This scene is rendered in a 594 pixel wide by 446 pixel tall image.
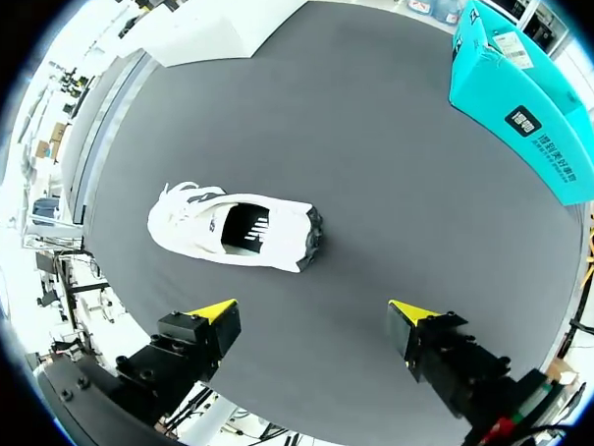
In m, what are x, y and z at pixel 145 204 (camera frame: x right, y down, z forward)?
(-0.336, -0.042, 0.366)

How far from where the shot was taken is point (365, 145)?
0.887 feet

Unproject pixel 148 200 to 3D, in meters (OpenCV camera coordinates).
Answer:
(-0.325, -0.050, 0.364)

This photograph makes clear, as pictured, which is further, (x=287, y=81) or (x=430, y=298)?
(x=287, y=81)

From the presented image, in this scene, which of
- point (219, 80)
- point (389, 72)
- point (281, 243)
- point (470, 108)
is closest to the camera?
point (281, 243)

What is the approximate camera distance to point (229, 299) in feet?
0.987

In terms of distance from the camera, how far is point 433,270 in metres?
0.237

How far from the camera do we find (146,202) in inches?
14.37

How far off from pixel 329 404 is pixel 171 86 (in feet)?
2.625

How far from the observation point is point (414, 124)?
0.254 m

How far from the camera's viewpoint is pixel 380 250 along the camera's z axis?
0.844ft

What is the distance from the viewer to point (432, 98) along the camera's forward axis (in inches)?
9.74

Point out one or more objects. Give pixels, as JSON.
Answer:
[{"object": "teal box", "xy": [520, 105]}]

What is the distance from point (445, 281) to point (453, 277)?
1.5 cm

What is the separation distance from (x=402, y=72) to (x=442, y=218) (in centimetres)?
27.0

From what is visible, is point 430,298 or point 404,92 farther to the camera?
point 404,92

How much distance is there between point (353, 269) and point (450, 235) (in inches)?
5.96

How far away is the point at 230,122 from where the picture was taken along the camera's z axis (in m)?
0.326
